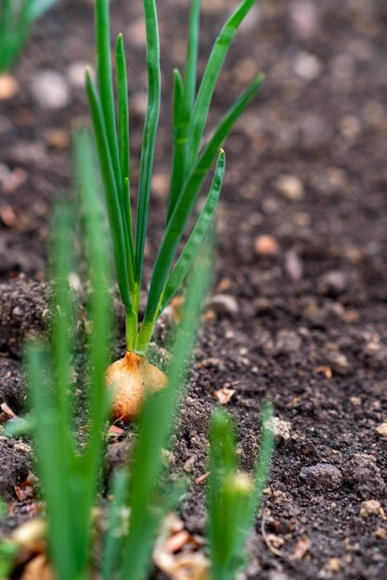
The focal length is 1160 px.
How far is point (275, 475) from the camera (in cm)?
44.5
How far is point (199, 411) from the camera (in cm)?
45.5
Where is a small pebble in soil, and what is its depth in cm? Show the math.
Position in the image: (322, 475)
Edge pixels: (300, 472), (341, 479)
Span in the image = sqrt((341 - 300)^2 + (479 - 472)^2) = 42 px
Real span ≈ 1.6 cm
Depth = focal length * real span / span in the image = 1160 * 1.6 / 42 = 44.2 cm
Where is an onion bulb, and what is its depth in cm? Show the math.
Position in the image: (132, 384)
Edge pixels: (118, 418), (144, 357)
Span in the image = sqrt((144 - 118)^2 + (418 - 357)^2) = 66 px
Real span ≈ 2.5 cm
Depth = focal length * real span / span in the image = 1160 * 2.5 / 66 = 43.9 cm
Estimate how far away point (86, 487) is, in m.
0.349
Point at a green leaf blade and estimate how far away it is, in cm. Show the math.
Position in the image: (110, 192)
Edge pixels: (88, 71), (129, 308)
Span in the image = sqrt((129 - 88)^2 + (308 - 71)^2) = 241 px
Real span ≈ 8.7 cm
Depth = focal length * real span / span in the image = 1160 * 8.7 / 241 = 41.9 cm
